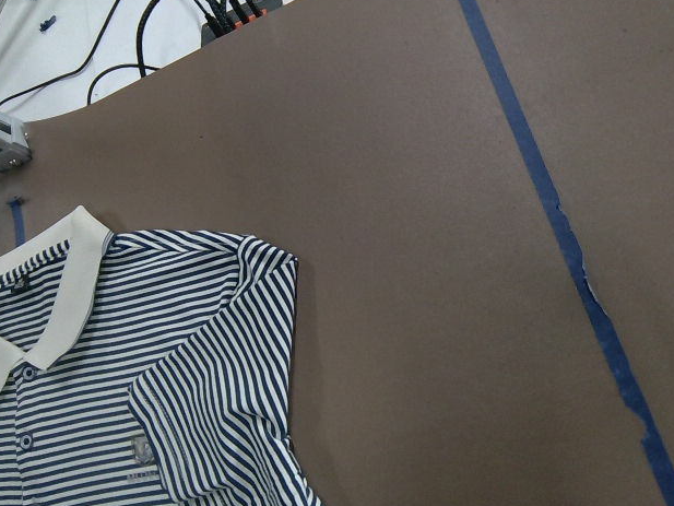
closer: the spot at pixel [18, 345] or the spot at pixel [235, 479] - The spot at pixel [235, 479].
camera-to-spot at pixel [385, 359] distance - 308mm.
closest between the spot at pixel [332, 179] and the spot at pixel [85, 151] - The spot at pixel [332, 179].
